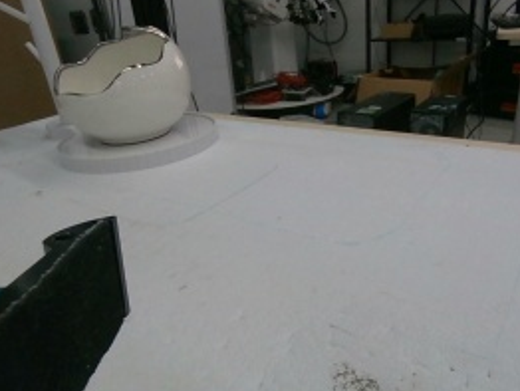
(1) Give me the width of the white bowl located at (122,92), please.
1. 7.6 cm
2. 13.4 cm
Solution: 2
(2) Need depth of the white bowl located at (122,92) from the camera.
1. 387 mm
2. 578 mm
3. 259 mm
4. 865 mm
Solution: 1
